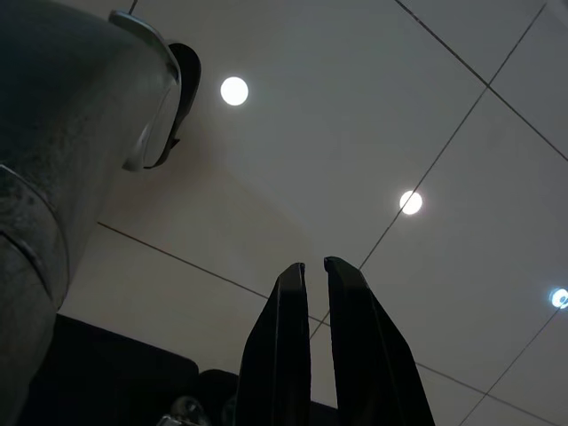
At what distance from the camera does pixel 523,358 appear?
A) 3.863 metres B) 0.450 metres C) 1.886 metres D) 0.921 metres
D) 0.921 metres
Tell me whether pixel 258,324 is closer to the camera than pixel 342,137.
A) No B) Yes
B) Yes
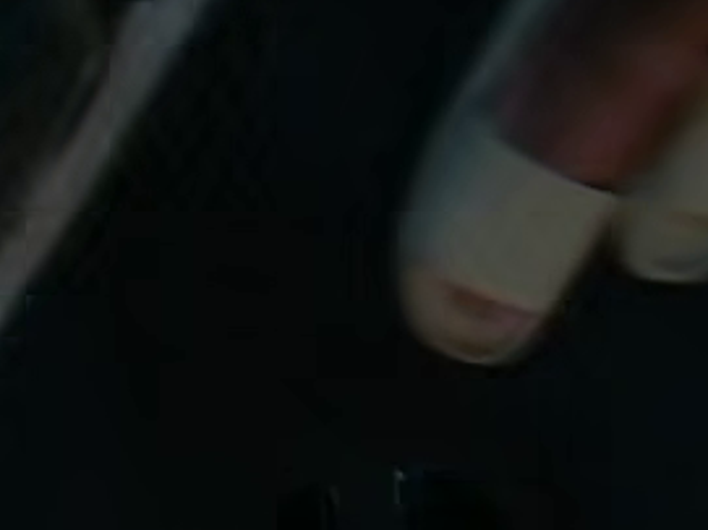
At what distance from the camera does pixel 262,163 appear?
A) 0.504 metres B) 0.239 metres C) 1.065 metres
A) 0.504 metres
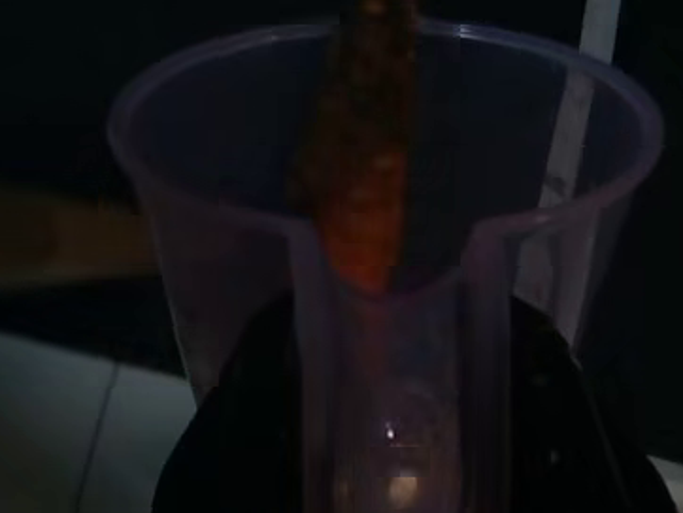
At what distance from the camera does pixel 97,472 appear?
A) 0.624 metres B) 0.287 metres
A) 0.624 metres
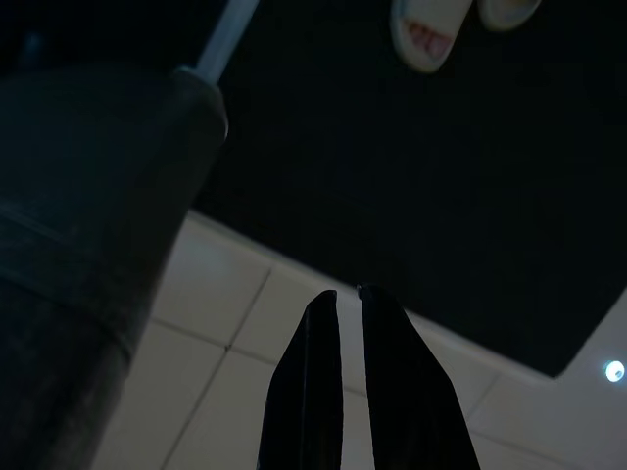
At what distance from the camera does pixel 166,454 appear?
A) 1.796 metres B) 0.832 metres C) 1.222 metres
B) 0.832 metres
